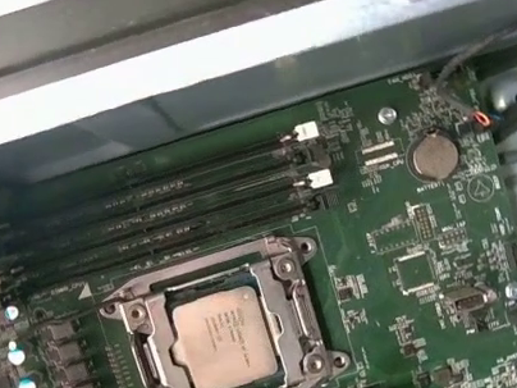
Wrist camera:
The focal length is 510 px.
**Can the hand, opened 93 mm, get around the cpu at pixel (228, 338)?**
yes

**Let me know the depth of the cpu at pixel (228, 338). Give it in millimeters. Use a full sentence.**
The cpu at pixel (228, 338) appears at a camera distance of 231 mm.

